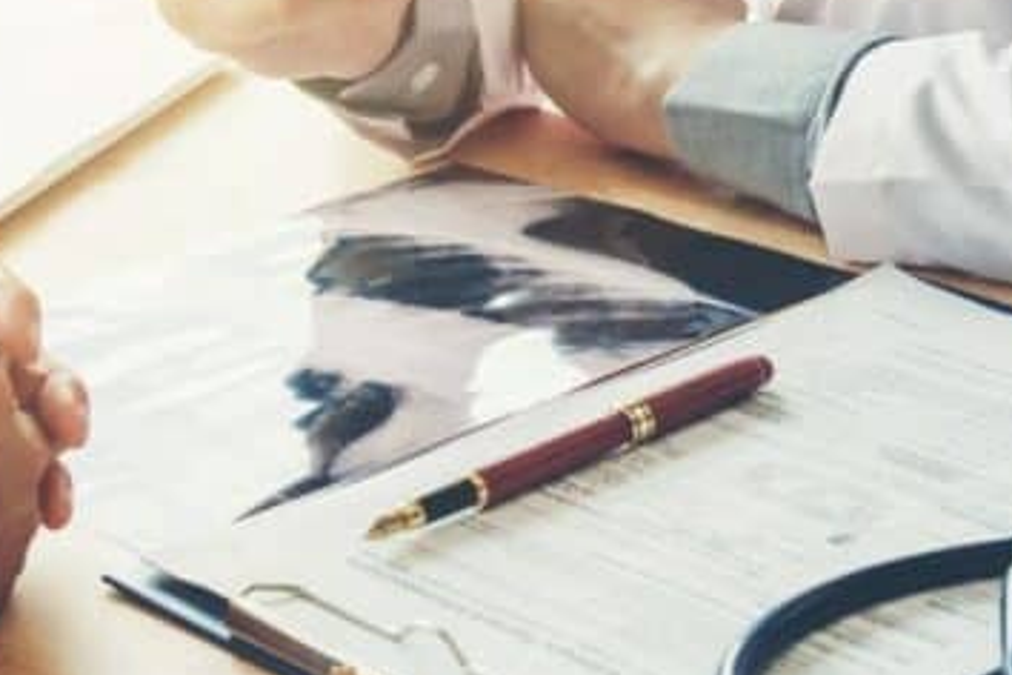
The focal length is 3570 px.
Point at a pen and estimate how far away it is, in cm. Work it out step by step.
Position in the image: (581, 447)
Edge pixels: (367, 536), (770, 367)
Apparent span = √((770 − 367)² + (536 − 367)²) = 437 px
Physical span ≈ 12.3 cm
Depth = focal length × physical span / apparent span = 3570 × 12.3 / 437 = 100.5 cm
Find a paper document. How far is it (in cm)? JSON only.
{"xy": [776, 527], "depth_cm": 96.4}
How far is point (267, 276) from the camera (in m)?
1.17
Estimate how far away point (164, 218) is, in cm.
124.8
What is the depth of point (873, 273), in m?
1.15
